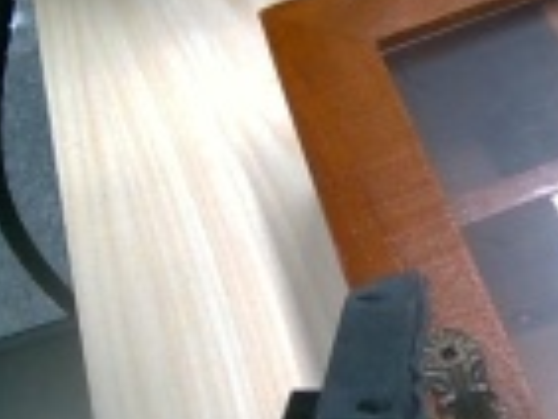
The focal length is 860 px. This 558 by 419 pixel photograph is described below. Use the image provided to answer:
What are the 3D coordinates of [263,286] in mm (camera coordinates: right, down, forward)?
(-3, 21, 234)

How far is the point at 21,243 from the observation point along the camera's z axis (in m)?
0.466

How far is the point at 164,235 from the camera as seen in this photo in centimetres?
25.5

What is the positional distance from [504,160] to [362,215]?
3.5 cm

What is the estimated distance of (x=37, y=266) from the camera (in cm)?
48.3

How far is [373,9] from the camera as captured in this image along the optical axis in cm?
19.9

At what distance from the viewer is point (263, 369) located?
0.218m

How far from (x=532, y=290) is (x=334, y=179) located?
1.76 inches

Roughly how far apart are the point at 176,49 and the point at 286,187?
7.7 centimetres

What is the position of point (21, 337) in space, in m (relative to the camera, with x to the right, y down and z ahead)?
(-0.118, 0.061, 0.427)

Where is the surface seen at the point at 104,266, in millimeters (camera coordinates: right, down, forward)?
(-48, 17, 255)

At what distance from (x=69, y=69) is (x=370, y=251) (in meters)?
0.183

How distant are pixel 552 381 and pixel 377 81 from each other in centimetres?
7.7

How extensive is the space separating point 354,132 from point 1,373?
11.46 inches

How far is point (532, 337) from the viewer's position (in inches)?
5.99

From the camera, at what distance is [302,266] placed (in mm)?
234

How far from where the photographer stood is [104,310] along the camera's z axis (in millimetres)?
245

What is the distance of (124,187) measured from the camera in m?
0.271
